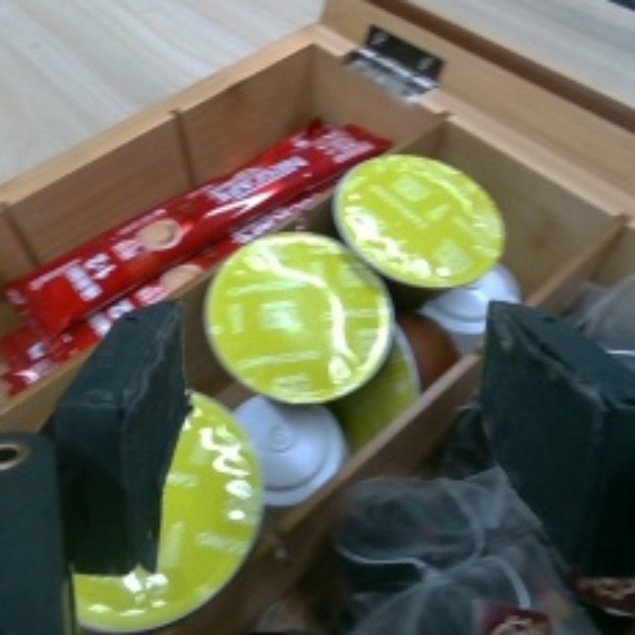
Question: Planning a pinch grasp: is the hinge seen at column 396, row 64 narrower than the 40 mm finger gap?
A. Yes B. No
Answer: A

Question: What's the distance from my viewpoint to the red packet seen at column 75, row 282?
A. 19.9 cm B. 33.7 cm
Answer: A

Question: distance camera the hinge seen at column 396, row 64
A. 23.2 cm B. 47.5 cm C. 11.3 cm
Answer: A

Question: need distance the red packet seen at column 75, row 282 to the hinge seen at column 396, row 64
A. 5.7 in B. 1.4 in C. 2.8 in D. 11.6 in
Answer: A

